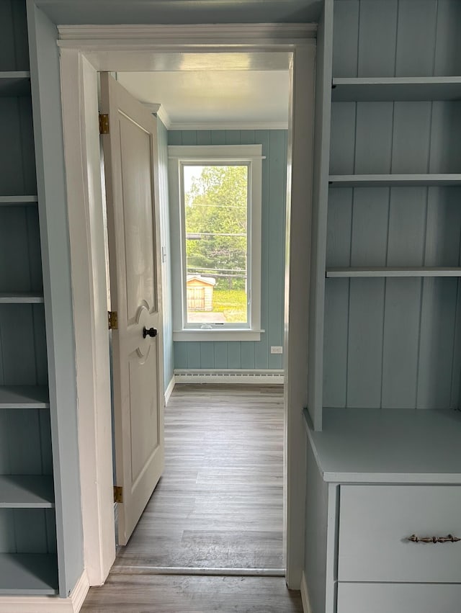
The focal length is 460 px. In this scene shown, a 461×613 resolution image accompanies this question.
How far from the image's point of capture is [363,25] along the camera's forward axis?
67.0 inches

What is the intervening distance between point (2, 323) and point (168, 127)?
10.8 ft

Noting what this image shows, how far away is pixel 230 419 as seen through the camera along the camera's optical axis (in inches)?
157

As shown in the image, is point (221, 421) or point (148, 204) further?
point (221, 421)

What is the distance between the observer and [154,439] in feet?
9.22

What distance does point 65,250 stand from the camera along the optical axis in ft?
5.93

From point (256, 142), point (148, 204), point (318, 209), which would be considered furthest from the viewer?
point (256, 142)

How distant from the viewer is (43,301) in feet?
5.53

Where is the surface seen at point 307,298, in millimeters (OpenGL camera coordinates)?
(310, 32, -1848)

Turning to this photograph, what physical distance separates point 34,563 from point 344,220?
6.36 feet

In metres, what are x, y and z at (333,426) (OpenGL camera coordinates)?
(0.38, -0.45, -1.69)

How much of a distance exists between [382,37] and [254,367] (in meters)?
3.69

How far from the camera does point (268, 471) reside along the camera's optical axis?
3.09 meters

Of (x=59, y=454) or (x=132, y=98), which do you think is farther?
(x=132, y=98)

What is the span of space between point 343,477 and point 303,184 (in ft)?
3.53

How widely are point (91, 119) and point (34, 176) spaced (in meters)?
0.34

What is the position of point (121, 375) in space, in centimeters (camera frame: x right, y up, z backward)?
(-53, -34, -223)

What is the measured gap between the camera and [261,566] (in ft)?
7.06

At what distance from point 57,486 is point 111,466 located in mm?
379

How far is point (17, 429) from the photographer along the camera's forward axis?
198 centimetres

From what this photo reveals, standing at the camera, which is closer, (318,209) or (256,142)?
(318,209)

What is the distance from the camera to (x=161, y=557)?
2236mm

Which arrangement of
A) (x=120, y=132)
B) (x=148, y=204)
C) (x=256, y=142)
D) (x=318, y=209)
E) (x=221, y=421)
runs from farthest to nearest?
(x=256, y=142)
(x=221, y=421)
(x=148, y=204)
(x=120, y=132)
(x=318, y=209)
